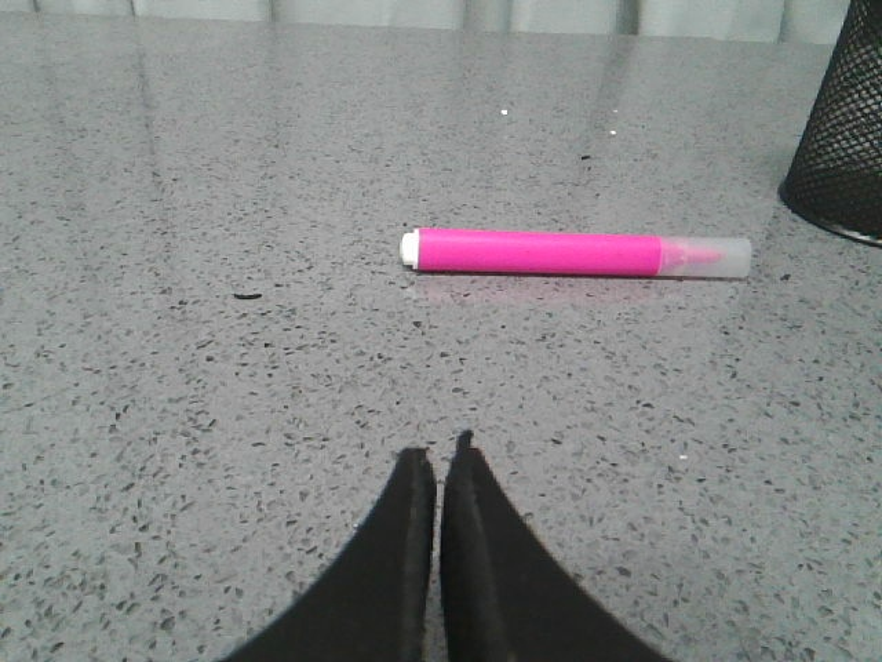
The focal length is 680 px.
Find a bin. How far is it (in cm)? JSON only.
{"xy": [841, 124], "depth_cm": 30.0}
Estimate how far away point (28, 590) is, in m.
0.14
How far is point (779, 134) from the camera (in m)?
0.40
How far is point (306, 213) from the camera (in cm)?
29.0
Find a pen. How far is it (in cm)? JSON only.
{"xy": [578, 254], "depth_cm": 25.3}
